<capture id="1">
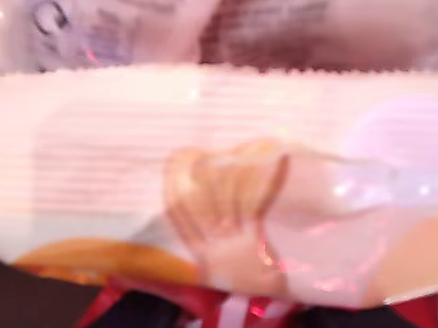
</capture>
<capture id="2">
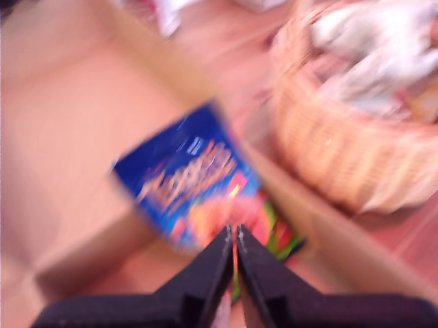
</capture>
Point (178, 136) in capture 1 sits 9.2 cm from the camera.
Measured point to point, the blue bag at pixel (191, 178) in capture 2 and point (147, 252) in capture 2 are 8.8 cm apart.
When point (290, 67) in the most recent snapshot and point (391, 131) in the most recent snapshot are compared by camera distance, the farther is point (290, 67) in the most recent snapshot.
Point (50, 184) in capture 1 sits 9.4 cm from the camera.
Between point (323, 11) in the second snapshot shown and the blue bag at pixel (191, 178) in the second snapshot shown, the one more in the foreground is the blue bag at pixel (191, 178) in the second snapshot shown.
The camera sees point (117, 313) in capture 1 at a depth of 10.1 cm.
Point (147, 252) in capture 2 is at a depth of 28.8 cm.
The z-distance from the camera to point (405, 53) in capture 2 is 27.5 cm.
